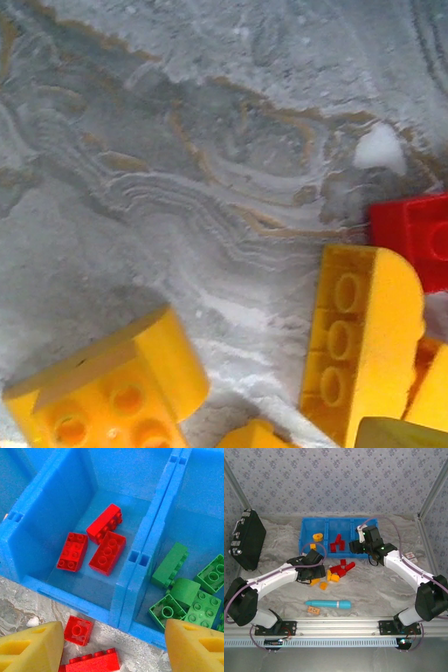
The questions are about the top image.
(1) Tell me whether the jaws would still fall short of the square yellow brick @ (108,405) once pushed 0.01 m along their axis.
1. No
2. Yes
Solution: 2
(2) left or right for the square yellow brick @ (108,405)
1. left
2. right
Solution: 1
